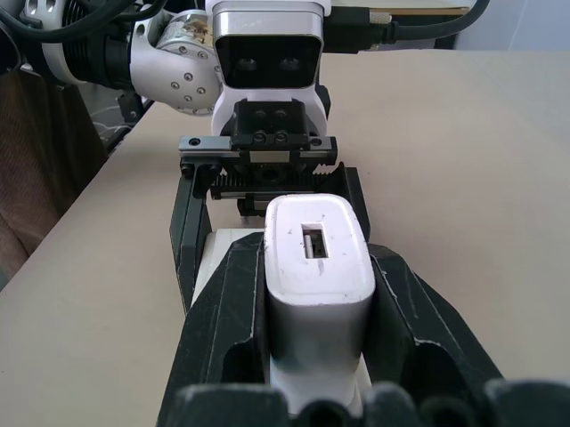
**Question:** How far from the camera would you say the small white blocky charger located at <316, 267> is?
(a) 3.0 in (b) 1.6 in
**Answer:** a

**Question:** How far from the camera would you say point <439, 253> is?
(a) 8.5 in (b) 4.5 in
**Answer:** a

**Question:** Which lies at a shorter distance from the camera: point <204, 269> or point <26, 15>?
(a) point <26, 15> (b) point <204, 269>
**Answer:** b

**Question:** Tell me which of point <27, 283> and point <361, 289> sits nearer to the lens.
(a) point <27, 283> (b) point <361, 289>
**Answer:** b

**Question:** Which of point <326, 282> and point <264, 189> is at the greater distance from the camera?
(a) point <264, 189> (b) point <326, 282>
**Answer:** a

